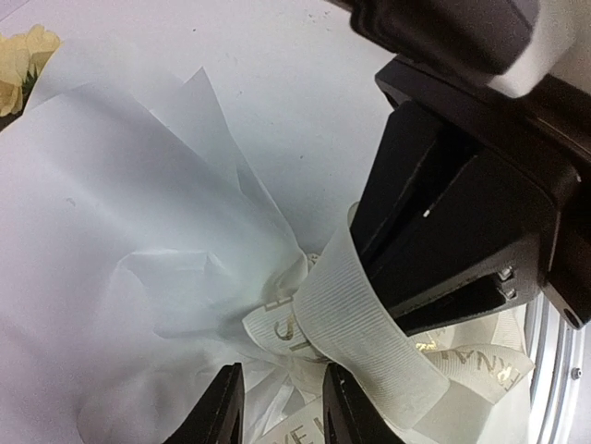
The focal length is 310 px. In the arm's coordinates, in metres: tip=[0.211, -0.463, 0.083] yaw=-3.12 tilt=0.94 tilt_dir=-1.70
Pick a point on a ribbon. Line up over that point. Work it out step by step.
Ribbon: at (370, 351)
Going straight down, the gripper lands at: (266, 372)
Offset right in the image: about 0.017 m
Offset up in the image: about 0.006 m
Image right, in the arm's axes = (cos(yaw), sin(yaw)) = (cos(-3.12), sin(-3.12)) = (-1.000, -0.022)
Image up, in the arm's axes = (-sin(yaw), cos(yaw)) = (0.022, -1.000)
Move = offset right * image right + offset up * image up = 0.017 * (-1.000, -0.022) + 0.006 * (0.022, -1.000) = (-0.017, -0.006) m
Target = tip + move = (0.211, -0.463) + (-0.017, -0.006) = (0.194, -0.469) m
Length of the move = sqrt((-0.017)^2 + (-0.006)^2) = 0.018 m
Lined up to begin with (within 0.02 m)? 0.018 < 0.02, so yes
